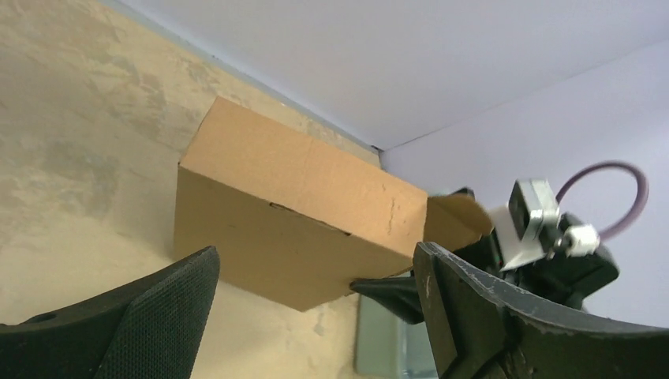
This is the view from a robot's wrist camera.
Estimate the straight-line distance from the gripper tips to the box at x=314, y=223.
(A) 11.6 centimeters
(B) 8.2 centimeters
B

